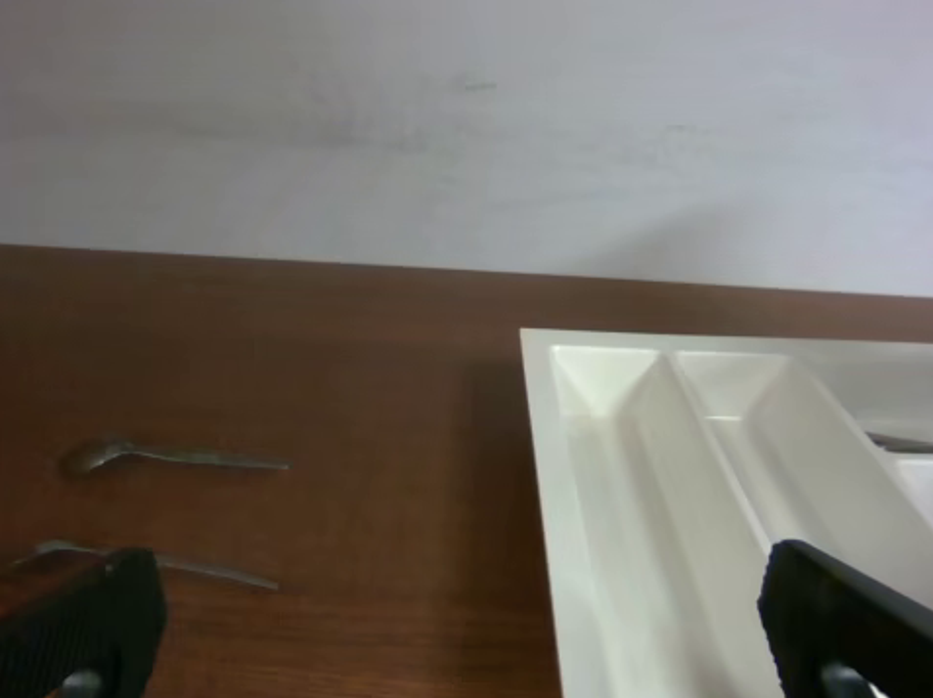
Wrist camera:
Swiping the metal spoon located at 98,450 toward the gripper: left or right, from the camera's view?
Right
Which way must the camera pan, right or left, for the metal spoon located at 98,450 to leave the frame without ever passing the middle?
Right
